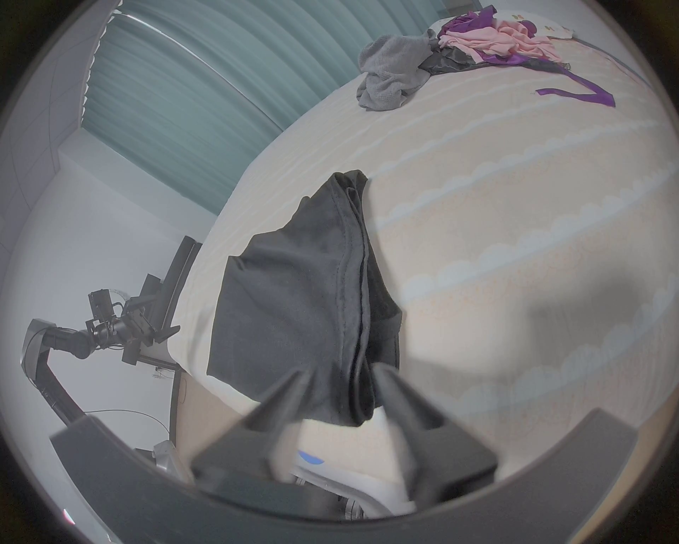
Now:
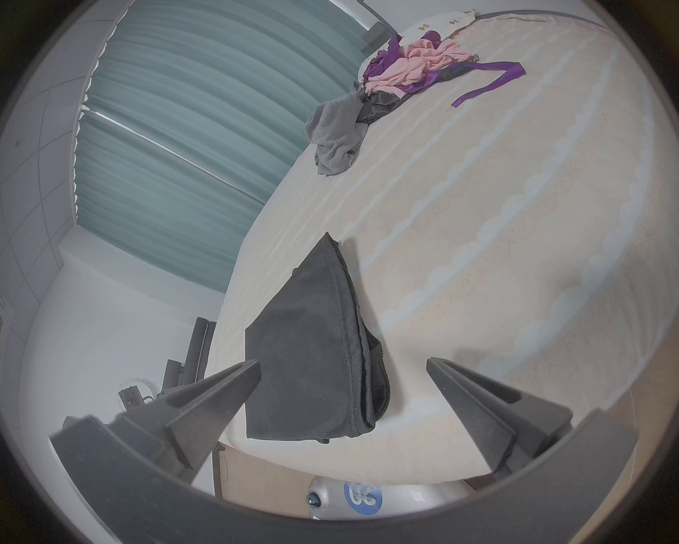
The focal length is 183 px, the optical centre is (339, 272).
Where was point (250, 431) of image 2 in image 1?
[212, 368]
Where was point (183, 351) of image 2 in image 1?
[164, 268]
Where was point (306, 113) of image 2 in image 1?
[357, 50]
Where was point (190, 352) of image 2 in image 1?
[171, 270]
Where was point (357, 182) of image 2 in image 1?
[406, 123]
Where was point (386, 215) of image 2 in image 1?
[440, 164]
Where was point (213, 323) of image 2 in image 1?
[199, 244]
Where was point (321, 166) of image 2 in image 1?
[366, 97]
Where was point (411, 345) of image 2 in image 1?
[442, 327]
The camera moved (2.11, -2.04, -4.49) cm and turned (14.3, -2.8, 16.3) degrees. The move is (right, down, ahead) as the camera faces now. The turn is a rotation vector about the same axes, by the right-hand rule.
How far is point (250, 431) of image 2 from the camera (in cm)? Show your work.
In image 1: (212, 368)
Lens distortion: too large to triangulate
Estimated depth: about 23.5 cm
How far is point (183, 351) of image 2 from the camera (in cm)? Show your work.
In image 1: (164, 268)
Lens distortion: too large to triangulate
Estimated depth: about 173.9 cm
